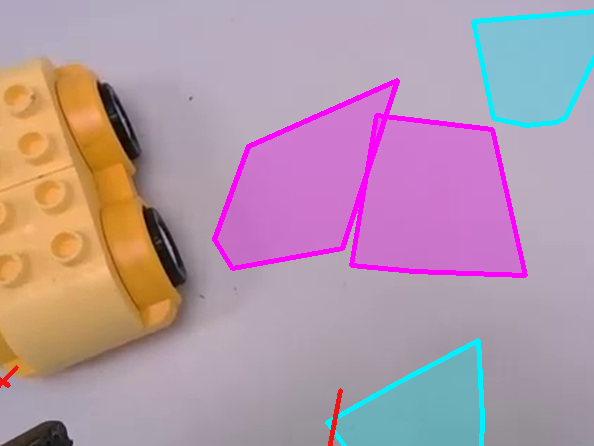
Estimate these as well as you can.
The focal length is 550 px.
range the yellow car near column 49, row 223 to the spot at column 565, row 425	0.168 m.
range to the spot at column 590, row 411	0.172 m.
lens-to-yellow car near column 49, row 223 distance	0.154 m.
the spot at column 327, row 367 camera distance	0.177 m.
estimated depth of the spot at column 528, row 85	0.211 m.
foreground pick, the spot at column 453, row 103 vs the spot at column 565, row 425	The spot at column 565, row 425.
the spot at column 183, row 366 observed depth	0.178 m.
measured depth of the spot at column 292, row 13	0.221 m.
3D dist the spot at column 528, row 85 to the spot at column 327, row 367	0.133 m.
